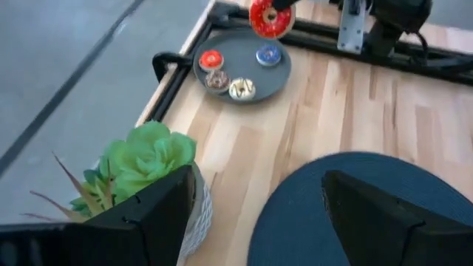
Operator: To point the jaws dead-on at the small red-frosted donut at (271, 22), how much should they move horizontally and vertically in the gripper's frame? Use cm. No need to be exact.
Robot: right: 2 centimeters, then up: 8 centimeters
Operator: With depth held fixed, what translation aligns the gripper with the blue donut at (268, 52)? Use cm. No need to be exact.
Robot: right: 5 centimeters, then up: 5 centimeters
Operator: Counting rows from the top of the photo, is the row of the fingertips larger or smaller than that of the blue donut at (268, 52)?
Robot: larger
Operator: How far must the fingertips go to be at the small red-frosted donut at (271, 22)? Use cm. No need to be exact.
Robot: 21 centimeters
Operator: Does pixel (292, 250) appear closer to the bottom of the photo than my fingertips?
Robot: yes
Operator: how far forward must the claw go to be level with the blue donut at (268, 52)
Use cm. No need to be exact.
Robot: 43 centimeters
